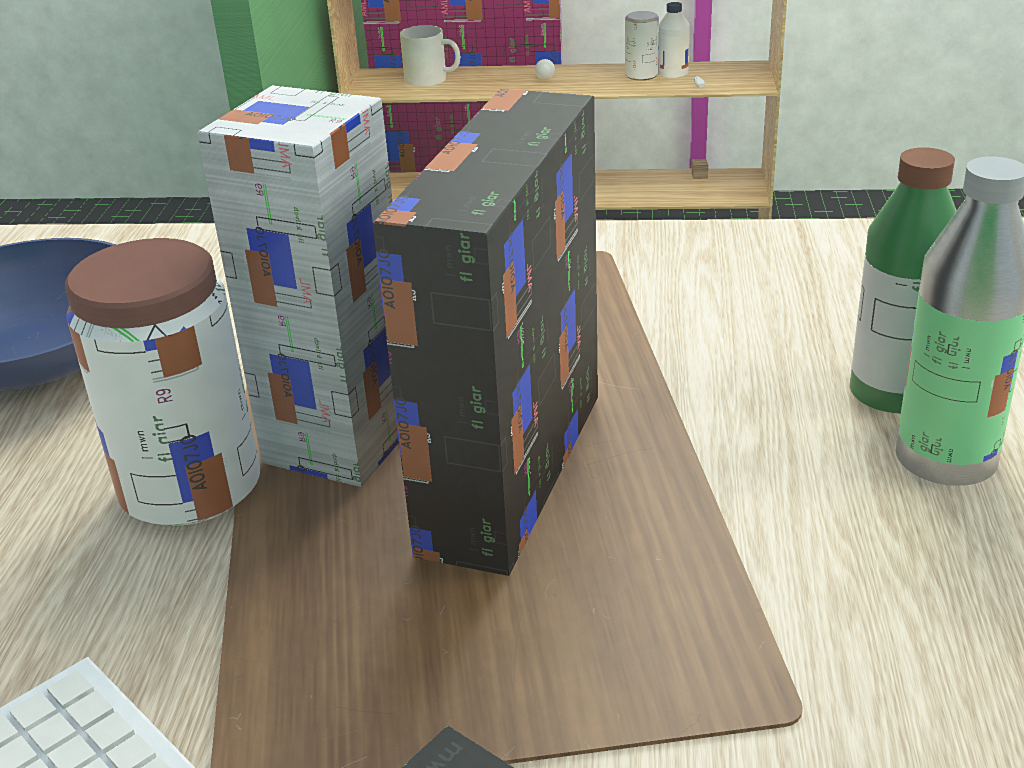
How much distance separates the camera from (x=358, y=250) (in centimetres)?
68.3

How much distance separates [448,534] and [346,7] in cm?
205.1

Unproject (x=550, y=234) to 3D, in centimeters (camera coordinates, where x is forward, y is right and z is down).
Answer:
(65.1, 2.0, -7.8)

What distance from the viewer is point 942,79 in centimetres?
296.7

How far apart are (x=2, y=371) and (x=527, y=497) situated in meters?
0.36

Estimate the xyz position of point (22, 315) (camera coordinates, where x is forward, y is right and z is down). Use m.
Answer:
(0.928, -0.363, -0.051)

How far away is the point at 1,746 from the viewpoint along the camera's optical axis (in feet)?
1.87

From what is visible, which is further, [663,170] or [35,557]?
[663,170]

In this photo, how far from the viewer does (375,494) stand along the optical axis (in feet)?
2.40

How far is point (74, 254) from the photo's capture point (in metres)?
0.94

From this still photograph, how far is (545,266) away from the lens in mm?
651

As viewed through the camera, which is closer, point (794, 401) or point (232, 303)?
point (232, 303)

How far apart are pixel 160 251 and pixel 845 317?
47.1 cm

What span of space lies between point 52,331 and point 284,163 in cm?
36.0

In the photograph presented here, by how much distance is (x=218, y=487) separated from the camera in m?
0.71

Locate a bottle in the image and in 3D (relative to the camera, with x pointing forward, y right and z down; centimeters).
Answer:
[967, 333], at (66.5, 24.2, -2.7)

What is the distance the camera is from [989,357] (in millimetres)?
670

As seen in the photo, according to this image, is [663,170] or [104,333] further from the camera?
[663,170]
